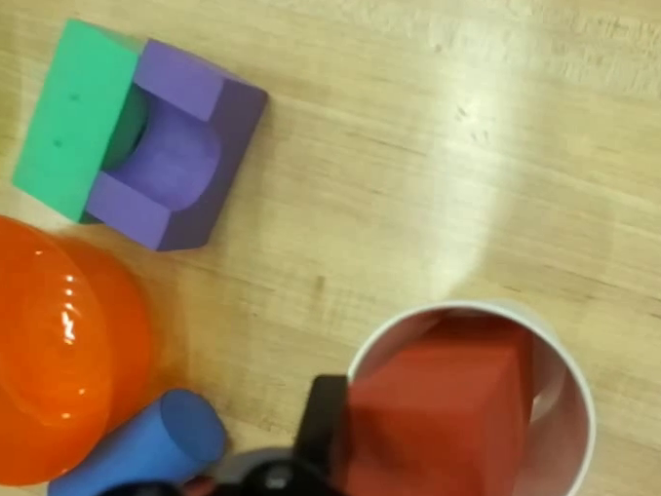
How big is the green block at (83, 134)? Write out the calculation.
Actual size ≈ 7.7 cm
Edge pixels: (57, 211), (118, 34)
Apparent size = √((118 − 57)² + (211 − 34)²) = 187 px
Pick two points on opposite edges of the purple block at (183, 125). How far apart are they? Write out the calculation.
Actual size ≈ 7.7 cm
Edge pixels: (135, 239), (210, 63)
Apparent size = √((210 − 135)² + (239 − 63)²) = 191 px
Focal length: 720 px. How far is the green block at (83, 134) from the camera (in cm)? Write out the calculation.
Distance = focal length × actual size ÷ apparent size = 720 × 7.7 ÷ 187 = 29.6 cm
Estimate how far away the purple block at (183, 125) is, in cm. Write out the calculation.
Distance = focal length × actual size ÷ apparent size = 720 × 7.7 ÷ 191 = 29.0 cm
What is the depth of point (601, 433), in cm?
30.2
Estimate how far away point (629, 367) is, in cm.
29.4
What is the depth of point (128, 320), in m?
0.316
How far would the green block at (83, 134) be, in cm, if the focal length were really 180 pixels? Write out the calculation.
Distance = focal length × actual size ÷ apparent size = 180 × 7.7 ÷ 187 = 7.4 cm
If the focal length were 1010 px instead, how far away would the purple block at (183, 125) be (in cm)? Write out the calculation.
Distance = focal length × actual size ÷ apparent size = 1010 × 7.7 ÷ 191 = 40.7 cm
